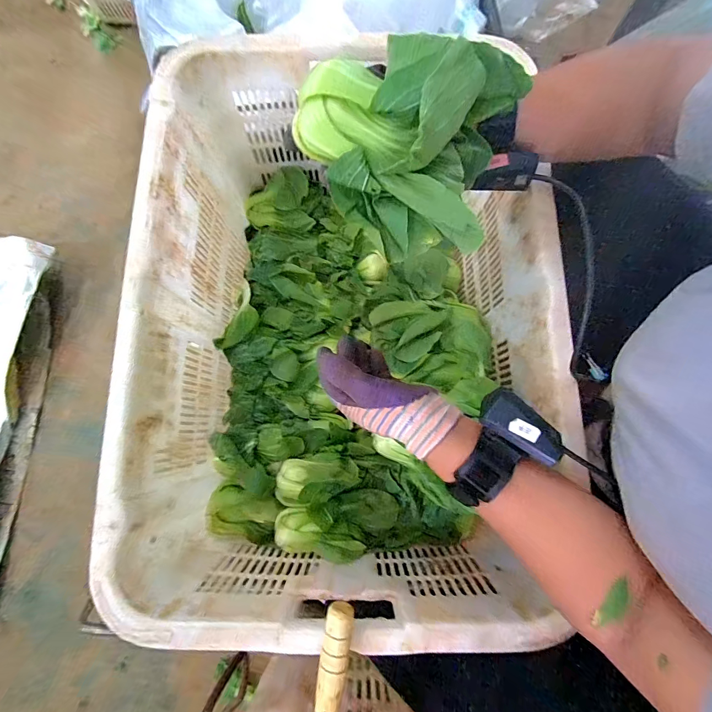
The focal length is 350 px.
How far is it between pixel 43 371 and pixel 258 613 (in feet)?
2.299

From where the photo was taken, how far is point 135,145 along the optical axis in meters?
0.799

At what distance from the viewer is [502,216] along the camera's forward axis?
1.567 ft

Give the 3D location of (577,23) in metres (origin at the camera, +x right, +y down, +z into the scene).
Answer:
(0.524, -0.784, 0.822)

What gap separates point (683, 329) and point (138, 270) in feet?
1.596

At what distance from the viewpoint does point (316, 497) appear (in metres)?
0.445

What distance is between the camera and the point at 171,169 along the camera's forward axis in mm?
429

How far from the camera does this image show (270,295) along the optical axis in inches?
23.21

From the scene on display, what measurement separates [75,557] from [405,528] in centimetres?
63.4

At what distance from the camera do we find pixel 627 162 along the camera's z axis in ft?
1.119

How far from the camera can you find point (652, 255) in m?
0.349

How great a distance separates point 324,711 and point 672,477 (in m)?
0.318

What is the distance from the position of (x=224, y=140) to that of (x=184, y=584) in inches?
23.78

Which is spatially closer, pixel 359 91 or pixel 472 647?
pixel 359 91

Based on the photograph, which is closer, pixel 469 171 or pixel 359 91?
pixel 359 91

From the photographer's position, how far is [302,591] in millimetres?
382

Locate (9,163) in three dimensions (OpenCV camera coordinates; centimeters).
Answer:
(-80.7, -44.8, 81.0)

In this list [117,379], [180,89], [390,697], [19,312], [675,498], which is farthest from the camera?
[19,312]

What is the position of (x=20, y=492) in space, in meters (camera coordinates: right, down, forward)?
(-0.640, 0.260, 0.663)

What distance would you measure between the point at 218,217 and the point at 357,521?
0.515 metres

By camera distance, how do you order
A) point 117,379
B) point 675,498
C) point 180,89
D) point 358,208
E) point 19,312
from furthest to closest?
point 19,312, point 180,89, point 117,379, point 358,208, point 675,498

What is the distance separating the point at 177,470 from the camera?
0.444 meters

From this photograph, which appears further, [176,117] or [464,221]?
[176,117]
